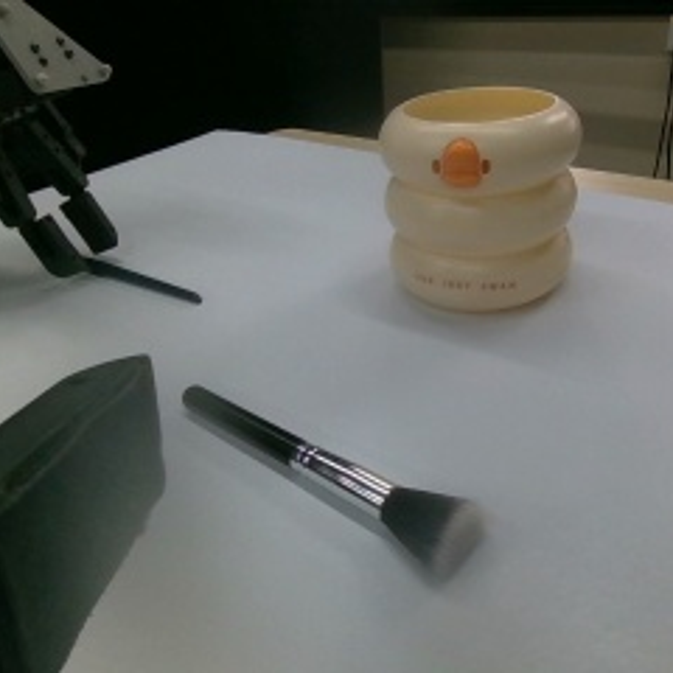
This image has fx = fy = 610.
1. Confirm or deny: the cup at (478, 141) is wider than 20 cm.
No
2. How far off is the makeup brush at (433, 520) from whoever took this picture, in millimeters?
Around 192 mm
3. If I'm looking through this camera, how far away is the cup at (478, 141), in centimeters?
Around 27.1 cm
